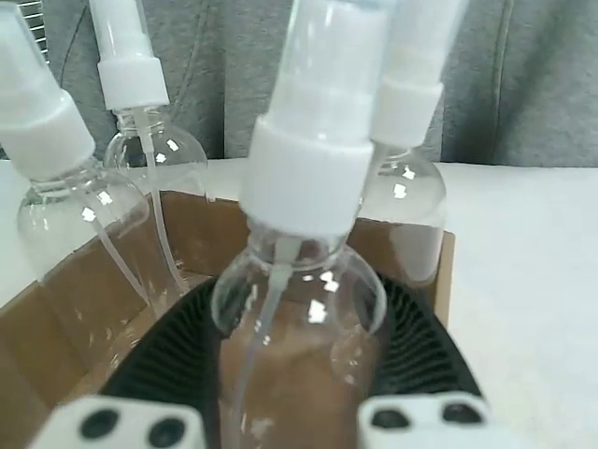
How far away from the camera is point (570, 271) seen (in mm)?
224

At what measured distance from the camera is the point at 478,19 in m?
0.283

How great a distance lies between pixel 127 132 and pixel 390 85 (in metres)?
0.107

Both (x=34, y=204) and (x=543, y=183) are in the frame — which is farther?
(x=543, y=183)

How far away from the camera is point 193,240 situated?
9.33 inches

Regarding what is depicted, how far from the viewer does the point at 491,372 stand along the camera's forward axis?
180 millimetres

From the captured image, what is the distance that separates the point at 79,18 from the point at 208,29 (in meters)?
0.131

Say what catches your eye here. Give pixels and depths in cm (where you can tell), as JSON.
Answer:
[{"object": "bottle", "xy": [304, 234]}, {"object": "box", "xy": [55, 328], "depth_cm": 17.3}]

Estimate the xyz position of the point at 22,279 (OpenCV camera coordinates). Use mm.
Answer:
(-167, 32, 248)

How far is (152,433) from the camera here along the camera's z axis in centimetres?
7.1

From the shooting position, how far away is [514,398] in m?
0.170

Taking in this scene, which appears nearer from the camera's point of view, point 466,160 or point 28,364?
point 28,364

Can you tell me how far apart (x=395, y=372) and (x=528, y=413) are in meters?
0.108

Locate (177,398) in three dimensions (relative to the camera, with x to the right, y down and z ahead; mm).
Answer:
(-26, 34, 84)

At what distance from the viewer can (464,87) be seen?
31.4cm

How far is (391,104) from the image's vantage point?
122 mm

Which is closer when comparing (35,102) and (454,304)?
(35,102)

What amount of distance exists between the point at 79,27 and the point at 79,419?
1.233 ft
